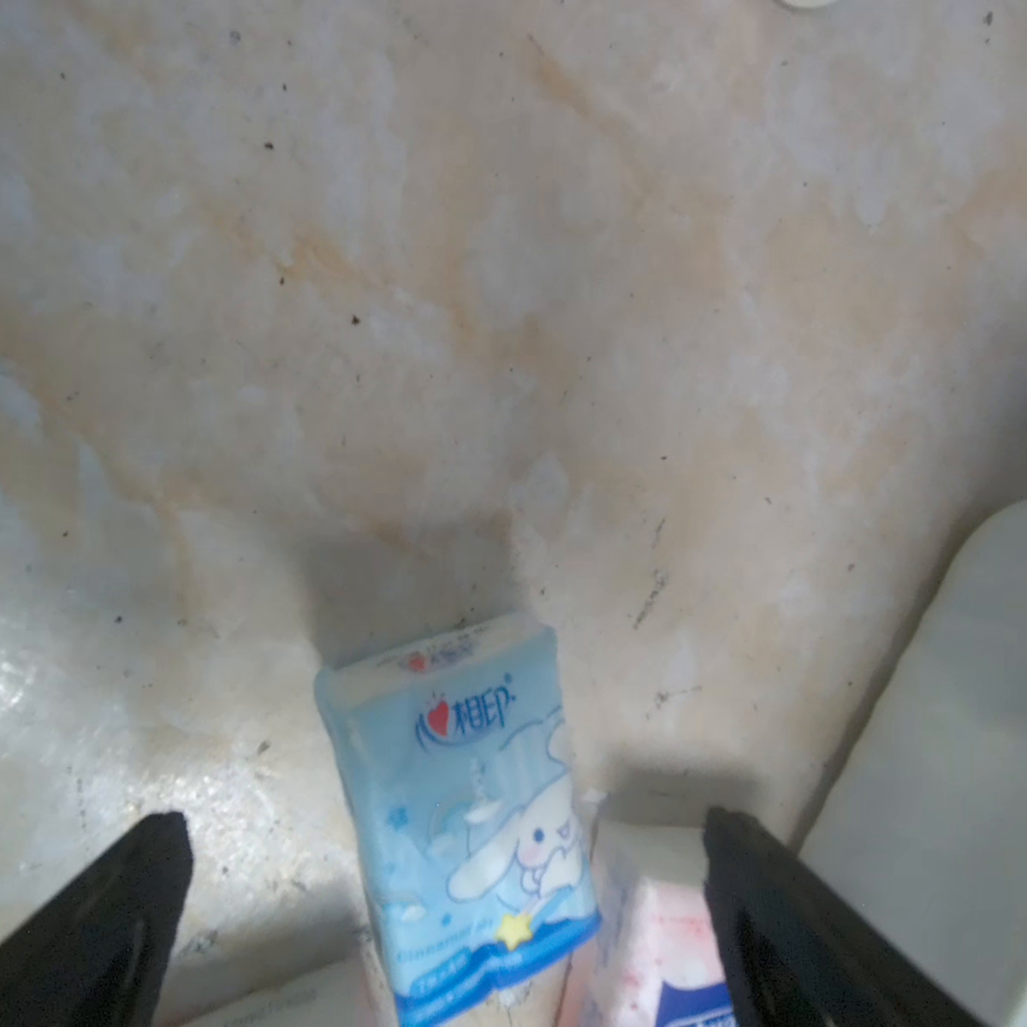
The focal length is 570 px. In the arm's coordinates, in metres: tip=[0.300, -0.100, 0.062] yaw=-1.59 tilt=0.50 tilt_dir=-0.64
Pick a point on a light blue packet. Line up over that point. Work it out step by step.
Light blue packet: at (454, 757)
Where the gripper would land: (435, 791)
Offset right in the image ~ 0.004 m
Offset up in the image ~ 0.005 m
Image right, in the arm's axes = (cos(yaw), sin(yaw)) = (cos(-1.59), sin(-1.59)) = (-0.019, -1.000)
Image up, in the arm's axes = (-sin(yaw), cos(yaw)) = (1.000, -0.019)
Move = offset right * image right + offset up * image up = 0.004 * (-0.019, -1.000) + 0.005 * (1.000, -0.019) = (0.005, -0.004) m
New position = tip + move = (0.300, -0.100) + (0.005, -0.004) = (0.305, -0.104) m
Distance to move = sqrt(0.005**2 + (-0.004)**2) = 0.006 m
Lined up before the move (within 0.02 m)? 0.006 < 0.02, so yes
